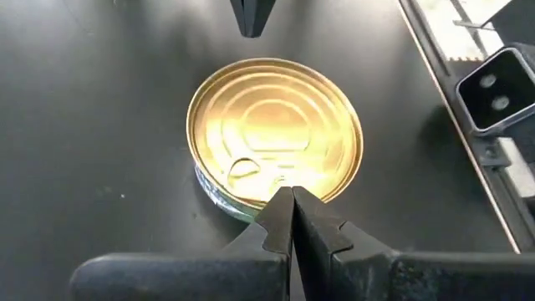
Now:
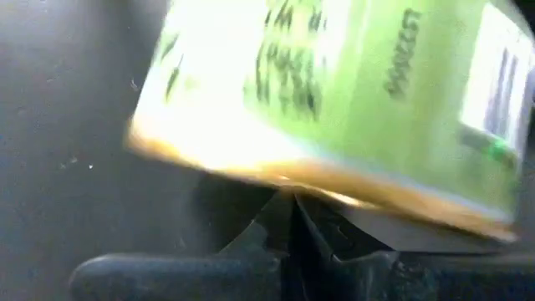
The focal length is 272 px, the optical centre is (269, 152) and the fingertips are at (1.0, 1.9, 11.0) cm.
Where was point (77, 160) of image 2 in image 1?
[112, 189]
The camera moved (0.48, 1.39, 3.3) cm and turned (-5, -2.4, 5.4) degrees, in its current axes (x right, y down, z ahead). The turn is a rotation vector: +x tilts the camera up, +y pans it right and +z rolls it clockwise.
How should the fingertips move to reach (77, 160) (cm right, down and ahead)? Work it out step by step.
Same point in image 1: (112, 189)
Lens distortion: small
Corrected for the turn = (112, 189) rotated by (5, 2.4, -5.4) degrees = (131, 178)
Disparity in x = 131 - 77 = 54 px
Pixels from centre = 131 - 269 = -138 px
Depth = (focal length * move right - pixels from centre * move ahead) / disparity = (272 * 0.48 - (-138) * 3.3) / 54 = (130.56 - (-455.4)) / 54 = 585.96 / 54 = 10.9 cm
Right of the camera = (x - centre x) * depth / focal length = (77 - 269) * 10.9 / 272 = -7.7 cm
Down from the camera = (y - centre y) * depth / focal length = (160 - 152) * 10.9 / 272 = 0.3 cm
Offset = (right, down, depth) - fingertips = (-7.7, 0.3, 10.9) - (1.0, 1.9, 11.0) = (-8.7, -1.6, -0.1) cm
Between the fingers? no
